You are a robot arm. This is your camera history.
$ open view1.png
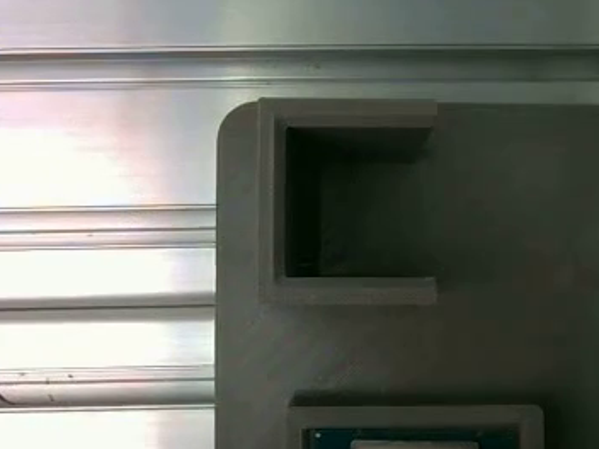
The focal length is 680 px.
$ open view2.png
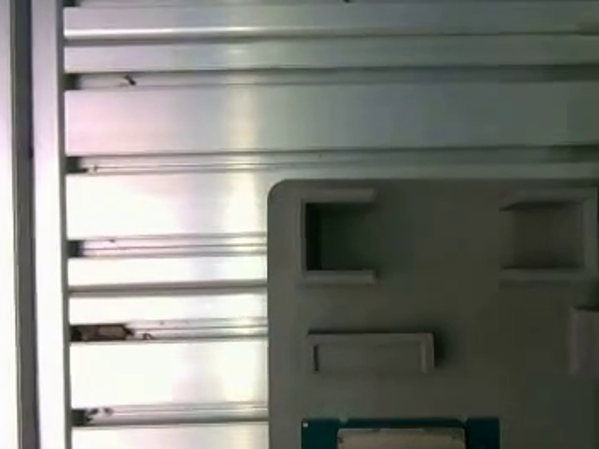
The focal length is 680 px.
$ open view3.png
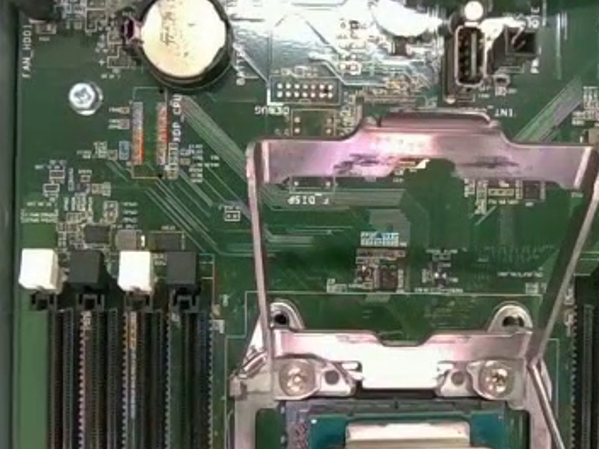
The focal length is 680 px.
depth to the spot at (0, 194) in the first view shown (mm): 175
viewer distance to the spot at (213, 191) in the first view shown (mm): 170
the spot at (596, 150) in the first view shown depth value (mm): 160
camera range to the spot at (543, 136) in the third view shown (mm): 161
